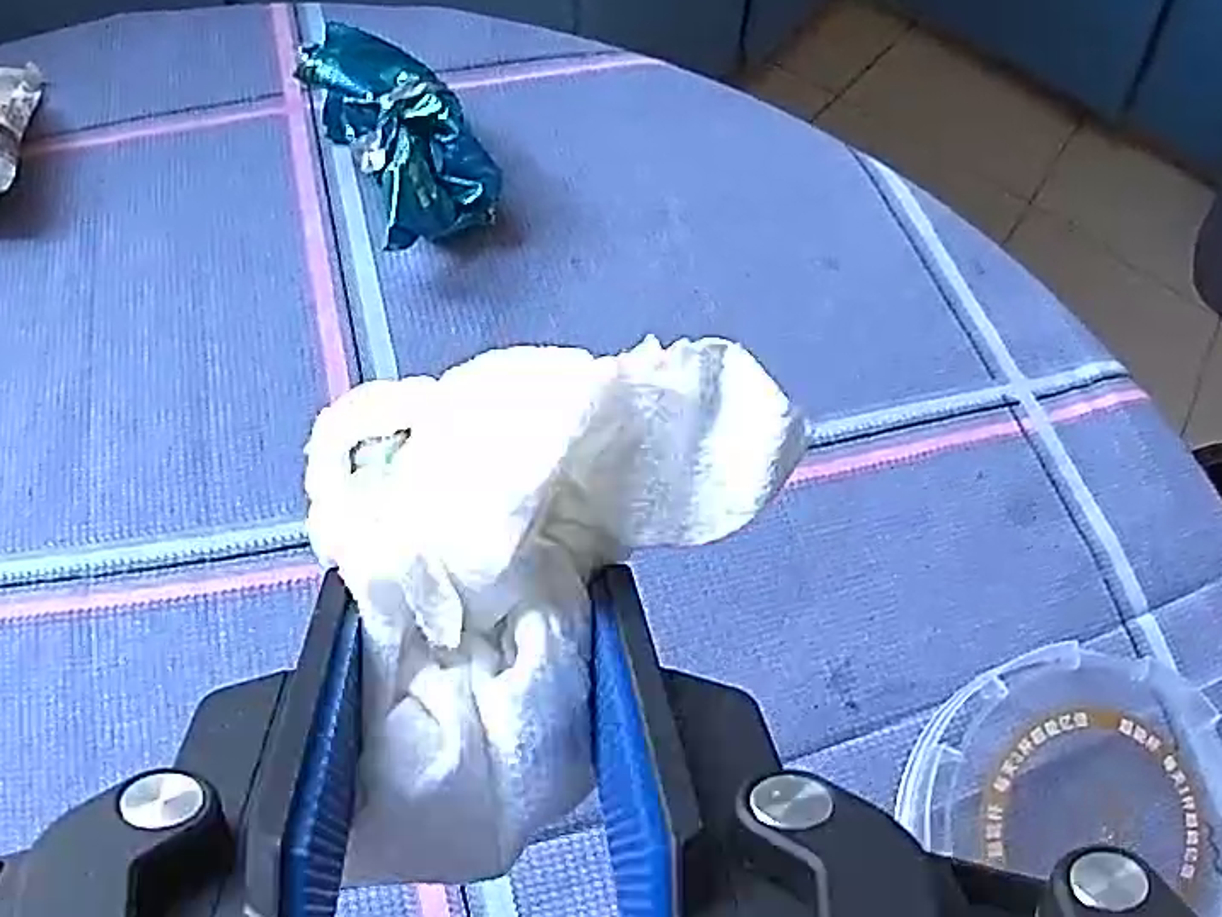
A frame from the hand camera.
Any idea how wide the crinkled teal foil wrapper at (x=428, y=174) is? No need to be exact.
roughly 3 centimeters
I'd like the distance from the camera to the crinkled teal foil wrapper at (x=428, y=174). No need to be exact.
The camera is 28 centimeters from the crinkled teal foil wrapper at (x=428, y=174).
